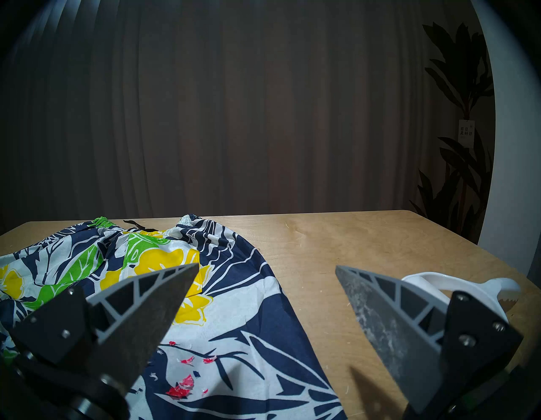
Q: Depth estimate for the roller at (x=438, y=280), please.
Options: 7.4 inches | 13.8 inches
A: 7.4 inches
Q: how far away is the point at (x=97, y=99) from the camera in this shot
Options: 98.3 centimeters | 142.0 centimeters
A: 98.3 centimeters
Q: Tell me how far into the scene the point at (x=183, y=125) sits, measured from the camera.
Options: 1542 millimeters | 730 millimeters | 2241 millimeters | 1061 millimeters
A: 1061 millimeters
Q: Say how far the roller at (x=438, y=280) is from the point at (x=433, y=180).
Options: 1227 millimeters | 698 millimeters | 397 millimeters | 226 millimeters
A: 1227 millimeters
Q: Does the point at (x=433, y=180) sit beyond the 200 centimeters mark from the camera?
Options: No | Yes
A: No
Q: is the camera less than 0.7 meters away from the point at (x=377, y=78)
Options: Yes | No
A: No
